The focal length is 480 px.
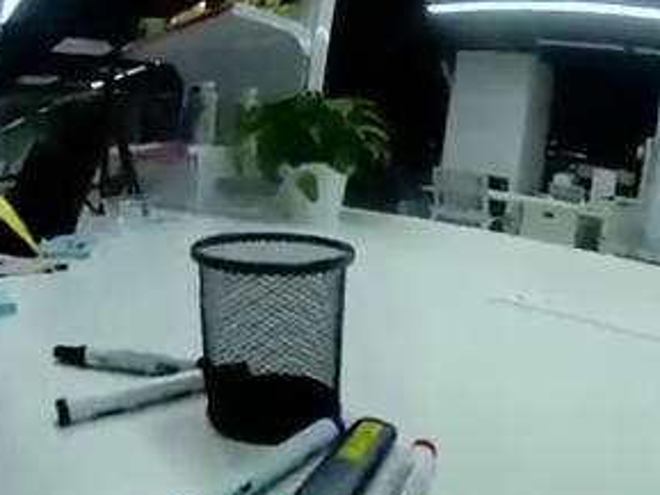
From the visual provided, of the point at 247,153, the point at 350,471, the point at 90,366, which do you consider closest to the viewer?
the point at 350,471

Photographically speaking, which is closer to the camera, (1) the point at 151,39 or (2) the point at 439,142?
(1) the point at 151,39

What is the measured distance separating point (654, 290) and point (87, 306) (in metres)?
0.79

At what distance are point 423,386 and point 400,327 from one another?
0.389ft

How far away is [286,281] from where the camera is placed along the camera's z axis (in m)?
0.22

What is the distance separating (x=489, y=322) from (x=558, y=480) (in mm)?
255

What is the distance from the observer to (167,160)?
1226 mm

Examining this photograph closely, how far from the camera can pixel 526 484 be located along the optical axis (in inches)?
7.86

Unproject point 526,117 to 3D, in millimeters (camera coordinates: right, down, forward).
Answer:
(2189, -1567, 5102)

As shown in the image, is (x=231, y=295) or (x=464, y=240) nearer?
(x=231, y=295)

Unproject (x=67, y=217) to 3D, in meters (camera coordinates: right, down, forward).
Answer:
(-0.524, -0.073, 0.849)

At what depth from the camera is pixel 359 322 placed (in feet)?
1.43

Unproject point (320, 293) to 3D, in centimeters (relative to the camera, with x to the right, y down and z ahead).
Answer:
(-0.4, 2.2, 23.1)

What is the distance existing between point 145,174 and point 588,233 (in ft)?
9.47

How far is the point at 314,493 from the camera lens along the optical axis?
0.592ft

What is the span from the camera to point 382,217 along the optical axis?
1283mm

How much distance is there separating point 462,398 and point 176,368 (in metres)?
0.19

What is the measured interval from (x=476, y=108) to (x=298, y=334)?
5.77m

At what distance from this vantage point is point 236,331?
228 mm

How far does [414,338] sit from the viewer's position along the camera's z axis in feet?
1.32

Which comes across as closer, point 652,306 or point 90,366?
point 90,366

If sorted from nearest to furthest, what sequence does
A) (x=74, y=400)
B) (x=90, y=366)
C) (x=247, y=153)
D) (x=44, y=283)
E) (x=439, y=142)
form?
(x=74, y=400), (x=90, y=366), (x=44, y=283), (x=247, y=153), (x=439, y=142)

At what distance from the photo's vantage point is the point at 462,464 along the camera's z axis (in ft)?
0.72
